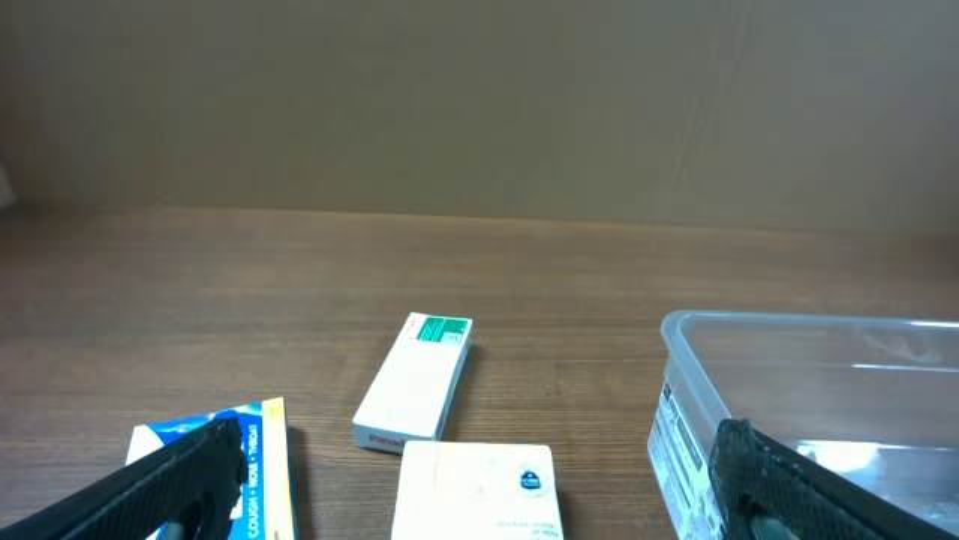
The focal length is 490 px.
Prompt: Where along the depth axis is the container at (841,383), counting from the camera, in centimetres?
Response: 29.7 centimetres

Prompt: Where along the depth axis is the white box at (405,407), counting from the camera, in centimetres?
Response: 30.1 centimetres

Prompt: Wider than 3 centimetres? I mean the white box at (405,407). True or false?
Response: true

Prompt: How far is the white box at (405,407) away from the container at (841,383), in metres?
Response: 0.269 metres

